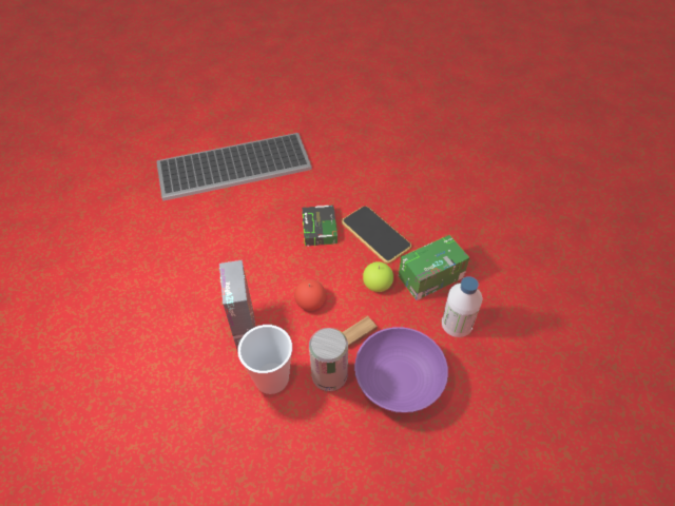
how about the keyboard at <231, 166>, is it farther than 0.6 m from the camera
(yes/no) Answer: Yes
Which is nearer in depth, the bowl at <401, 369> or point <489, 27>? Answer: The bowl at <401, 369>
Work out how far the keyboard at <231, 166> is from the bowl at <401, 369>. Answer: 0.65 m
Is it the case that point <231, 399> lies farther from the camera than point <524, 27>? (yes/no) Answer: No
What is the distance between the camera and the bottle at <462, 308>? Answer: 1.02 m
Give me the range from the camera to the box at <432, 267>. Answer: 1.11 m
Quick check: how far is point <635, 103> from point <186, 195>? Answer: 1.21 m
